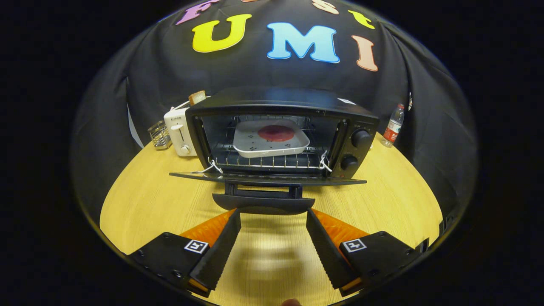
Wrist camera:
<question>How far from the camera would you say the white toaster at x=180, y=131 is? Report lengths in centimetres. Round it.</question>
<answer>Roughly 28 centimetres.</answer>
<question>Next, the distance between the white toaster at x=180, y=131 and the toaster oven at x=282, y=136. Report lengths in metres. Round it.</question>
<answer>Roughly 0.25 metres.</answer>
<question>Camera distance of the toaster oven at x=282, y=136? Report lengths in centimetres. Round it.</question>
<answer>Roughly 29 centimetres.</answer>
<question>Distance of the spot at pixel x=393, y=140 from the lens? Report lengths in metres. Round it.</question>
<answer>Roughly 0.41 metres.</answer>
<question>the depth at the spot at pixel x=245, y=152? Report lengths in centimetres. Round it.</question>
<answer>Roughly 24 centimetres.</answer>
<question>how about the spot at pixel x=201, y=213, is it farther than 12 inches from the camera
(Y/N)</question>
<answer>N.</answer>
